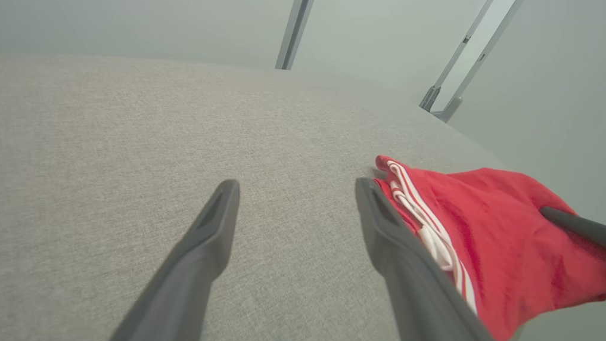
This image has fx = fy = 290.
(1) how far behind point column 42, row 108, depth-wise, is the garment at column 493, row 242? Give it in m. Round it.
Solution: 0.04 m
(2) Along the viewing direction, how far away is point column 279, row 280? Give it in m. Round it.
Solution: 0.18 m
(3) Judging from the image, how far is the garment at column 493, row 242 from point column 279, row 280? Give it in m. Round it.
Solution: 0.21 m
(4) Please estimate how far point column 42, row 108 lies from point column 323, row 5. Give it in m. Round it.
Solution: 0.78 m
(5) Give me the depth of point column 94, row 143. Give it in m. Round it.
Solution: 0.21 m
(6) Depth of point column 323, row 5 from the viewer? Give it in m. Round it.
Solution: 0.82 m
